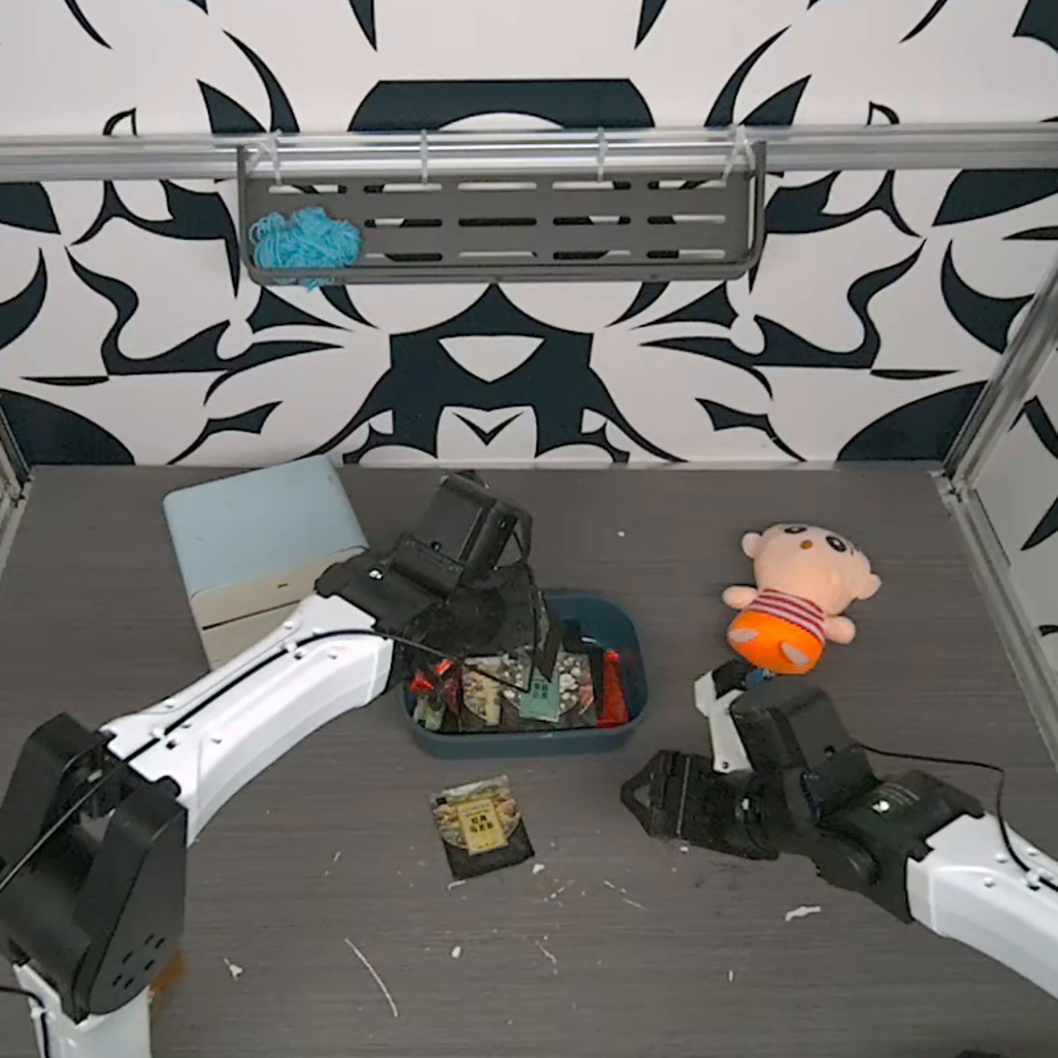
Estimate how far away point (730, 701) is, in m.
0.686
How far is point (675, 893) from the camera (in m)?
0.904
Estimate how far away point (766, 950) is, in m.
0.868
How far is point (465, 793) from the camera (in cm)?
95.4
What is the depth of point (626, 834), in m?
0.930
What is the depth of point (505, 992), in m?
0.840
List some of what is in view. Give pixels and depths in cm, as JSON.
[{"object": "bottom red tea bag", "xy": [612, 714], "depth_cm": 99.6}]
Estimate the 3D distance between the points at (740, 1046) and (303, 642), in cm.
53.3
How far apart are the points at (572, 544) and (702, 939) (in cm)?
50.1
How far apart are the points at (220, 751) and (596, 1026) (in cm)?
48.5
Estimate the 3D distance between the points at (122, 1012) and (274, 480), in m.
0.575
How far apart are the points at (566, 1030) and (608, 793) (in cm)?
21.9
